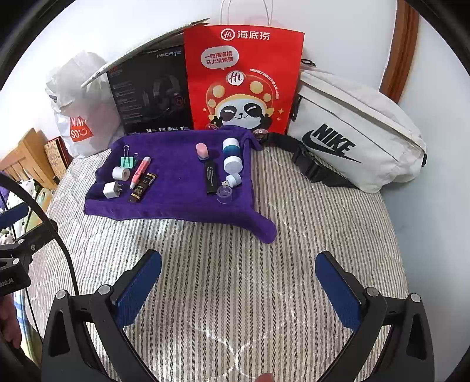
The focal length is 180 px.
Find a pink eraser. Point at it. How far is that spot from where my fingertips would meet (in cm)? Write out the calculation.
Where the fingertips would meet: pixel (240, 249), depth ~ 12.9 cm
Pink eraser: pixel (201, 149), depth ~ 34.7 cm
Forward = object depth - fingertip depth = 34.7 - 12.9 = 21.8 cm
Right of the fingertips ~ -7.6 cm
Down from the fingertips ~ -13.8 cm
Straight-line distance = sqrt(forward**2 + right**2 + down**2) = sqrt(21.8**2 + (-7.6)**2 + (-13.8)**2) = 26.9 cm
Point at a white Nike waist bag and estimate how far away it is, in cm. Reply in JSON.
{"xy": [346, 122], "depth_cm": 28.7}
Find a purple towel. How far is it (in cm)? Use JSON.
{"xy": [176, 194], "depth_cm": 32.3}
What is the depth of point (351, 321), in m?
0.056
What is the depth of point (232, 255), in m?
0.266
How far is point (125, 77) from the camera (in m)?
0.285
